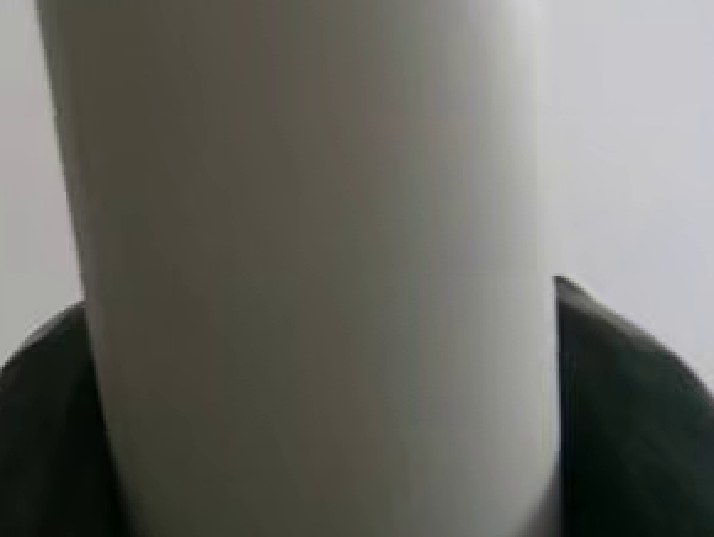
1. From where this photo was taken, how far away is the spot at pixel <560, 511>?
about 71 mm
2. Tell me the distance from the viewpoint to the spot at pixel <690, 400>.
about 69 mm
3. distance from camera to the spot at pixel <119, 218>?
about 63 mm
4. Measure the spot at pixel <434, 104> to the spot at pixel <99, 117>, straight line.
about 21 mm
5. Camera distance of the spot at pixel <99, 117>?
about 61 mm
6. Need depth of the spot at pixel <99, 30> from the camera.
about 60 mm
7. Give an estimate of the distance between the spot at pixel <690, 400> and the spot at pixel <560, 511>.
about 11 mm
